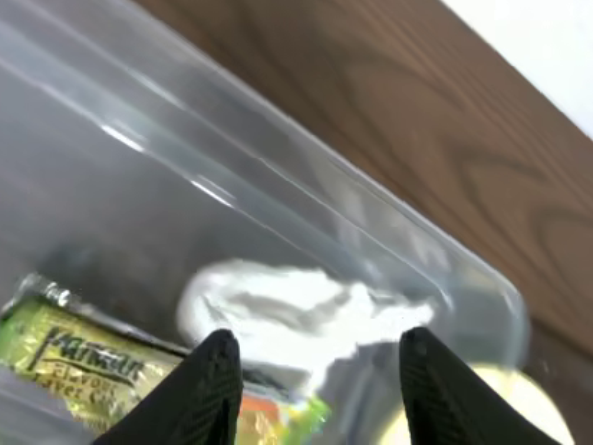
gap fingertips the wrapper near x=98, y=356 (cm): 13.5
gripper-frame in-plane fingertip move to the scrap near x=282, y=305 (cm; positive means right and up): (-1.5, -7.4)
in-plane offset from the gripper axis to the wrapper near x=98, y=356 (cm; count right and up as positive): (-8.9, -7.4)
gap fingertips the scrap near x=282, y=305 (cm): 12.6
